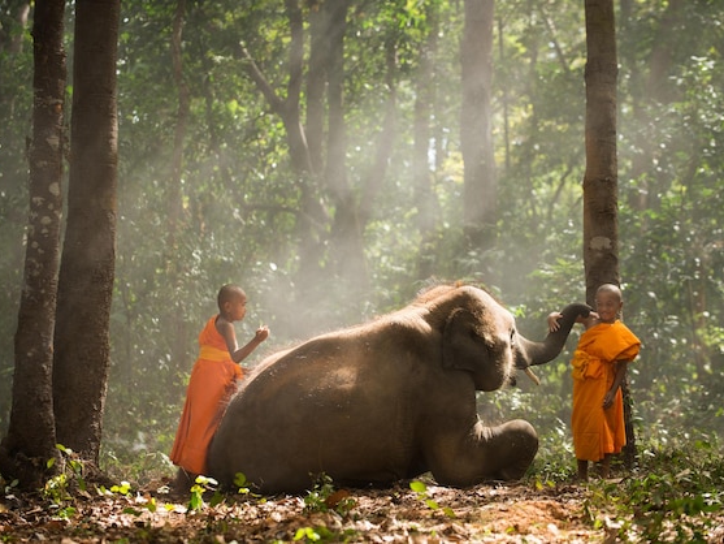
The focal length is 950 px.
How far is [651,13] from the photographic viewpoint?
23193 millimetres

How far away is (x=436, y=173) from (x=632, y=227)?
52.2 feet

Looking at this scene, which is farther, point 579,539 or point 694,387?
point 694,387

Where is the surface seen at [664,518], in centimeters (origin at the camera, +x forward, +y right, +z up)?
(568, 183, -148)

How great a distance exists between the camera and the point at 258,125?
2462 centimetres

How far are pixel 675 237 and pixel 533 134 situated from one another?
9.76m

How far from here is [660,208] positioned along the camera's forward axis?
20683 mm

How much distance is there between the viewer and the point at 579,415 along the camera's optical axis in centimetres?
845

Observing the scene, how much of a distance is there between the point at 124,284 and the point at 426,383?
410 inches

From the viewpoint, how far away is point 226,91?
74.1 feet

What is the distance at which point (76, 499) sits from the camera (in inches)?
282

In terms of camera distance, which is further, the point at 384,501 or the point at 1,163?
the point at 1,163

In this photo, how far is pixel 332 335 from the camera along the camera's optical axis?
8.62 meters

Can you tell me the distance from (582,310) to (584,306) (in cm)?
9

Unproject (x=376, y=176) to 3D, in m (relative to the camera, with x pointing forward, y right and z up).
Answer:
(25.40, 0.38, 2.57)

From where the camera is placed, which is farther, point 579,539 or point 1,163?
point 1,163

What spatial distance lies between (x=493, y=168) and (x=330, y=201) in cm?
603

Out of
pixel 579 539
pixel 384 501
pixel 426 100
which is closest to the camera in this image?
pixel 579 539

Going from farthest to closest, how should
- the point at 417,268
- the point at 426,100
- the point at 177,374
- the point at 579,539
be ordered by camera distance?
the point at 426,100
the point at 417,268
the point at 177,374
the point at 579,539

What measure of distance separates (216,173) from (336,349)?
14.9 metres

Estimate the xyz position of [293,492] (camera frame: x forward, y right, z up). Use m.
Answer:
(8.12, -0.59, -1.89)

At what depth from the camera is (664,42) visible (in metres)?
22.7

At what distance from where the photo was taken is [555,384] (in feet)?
66.3
